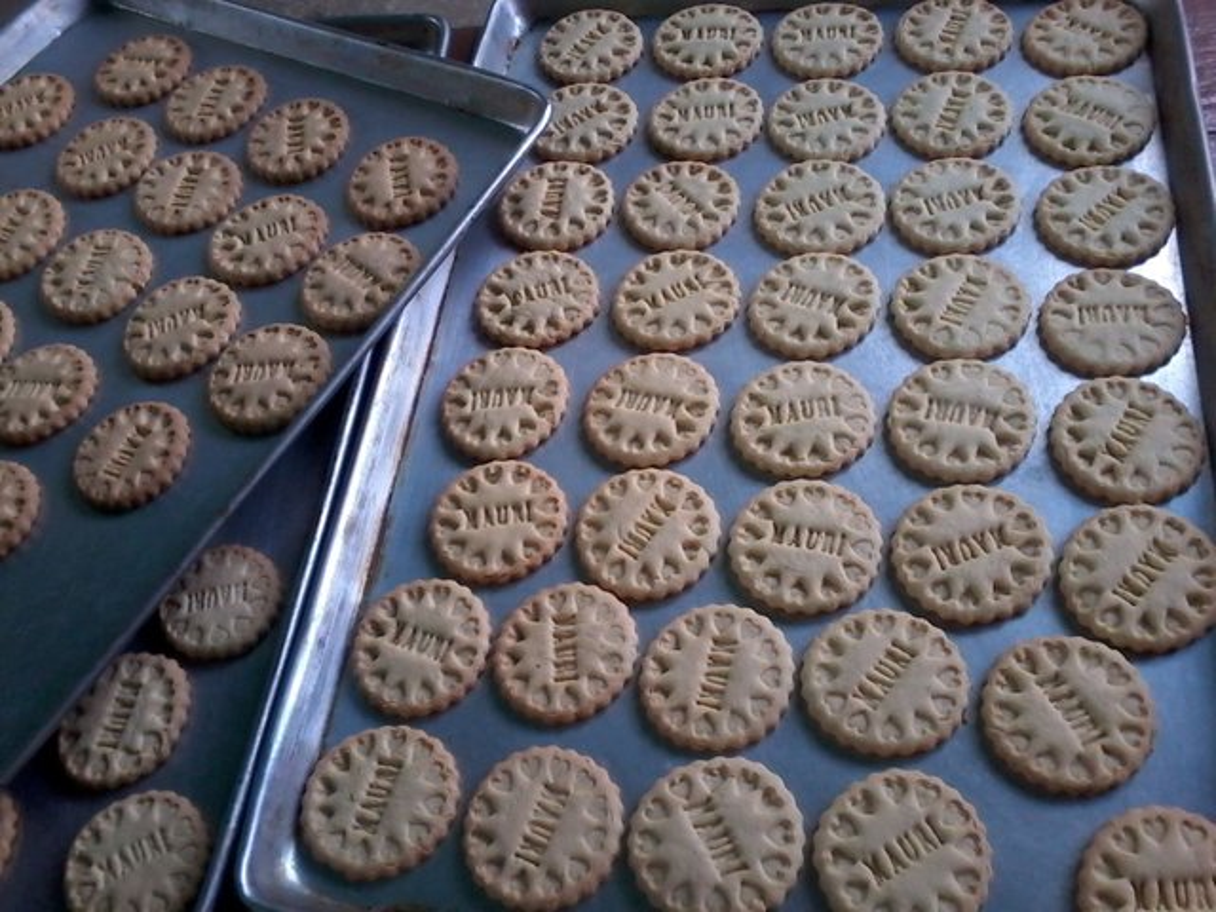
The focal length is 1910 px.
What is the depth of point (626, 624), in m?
0.711
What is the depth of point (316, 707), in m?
0.709
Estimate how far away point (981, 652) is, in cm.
68.8
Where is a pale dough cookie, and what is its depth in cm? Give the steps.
Location: (1068, 715)
Endpoints: (985, 683), (1152, 747)
Span in the image = sqrt((1152 - 985)^2 + (747 - 683)^2) = 179 px
Physical span ≈ 6.2 cm
Depth = focal length * physical span / span in the image = 1910 * 6.2 / 179 = 66.2 cm
